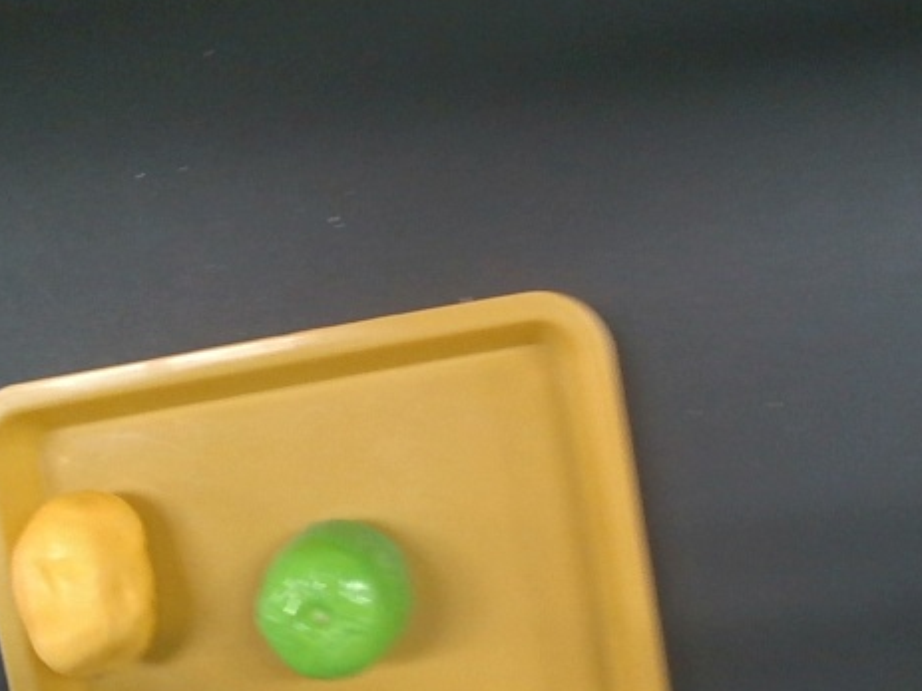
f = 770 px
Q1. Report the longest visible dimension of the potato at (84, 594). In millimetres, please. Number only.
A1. 87

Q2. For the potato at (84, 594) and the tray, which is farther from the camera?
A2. tray

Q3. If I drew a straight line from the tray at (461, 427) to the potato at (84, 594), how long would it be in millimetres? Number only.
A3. 199

